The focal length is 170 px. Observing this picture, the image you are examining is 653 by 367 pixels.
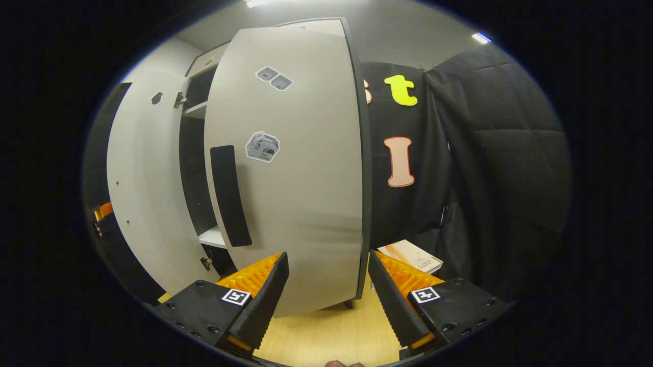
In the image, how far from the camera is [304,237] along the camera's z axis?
27.3 cm

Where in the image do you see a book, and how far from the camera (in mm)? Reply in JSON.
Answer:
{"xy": [410, 257], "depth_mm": 558}

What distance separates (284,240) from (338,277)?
17.0 cm

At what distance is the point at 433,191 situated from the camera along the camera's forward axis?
0.81m

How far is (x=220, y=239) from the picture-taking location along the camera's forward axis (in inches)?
15.33

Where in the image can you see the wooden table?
(331, 336)

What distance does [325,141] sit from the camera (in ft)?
0.84

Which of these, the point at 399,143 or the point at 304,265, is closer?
the point at 304,265

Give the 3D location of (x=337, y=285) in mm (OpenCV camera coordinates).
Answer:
(25, 264, 322)

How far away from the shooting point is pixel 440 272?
2.369ft

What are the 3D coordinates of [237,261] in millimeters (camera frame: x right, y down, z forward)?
(-161, 152, 233)

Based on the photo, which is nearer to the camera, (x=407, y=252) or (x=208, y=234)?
(x=208, y=234)

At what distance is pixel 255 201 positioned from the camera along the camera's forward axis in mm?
234

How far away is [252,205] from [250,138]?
4.59 inches

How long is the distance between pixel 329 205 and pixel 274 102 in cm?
21.6

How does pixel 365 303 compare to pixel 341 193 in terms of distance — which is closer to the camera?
pixel 341 193

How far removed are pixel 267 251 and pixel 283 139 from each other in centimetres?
21.6

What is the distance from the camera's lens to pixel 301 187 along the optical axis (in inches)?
10.12

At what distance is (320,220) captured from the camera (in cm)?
27.7
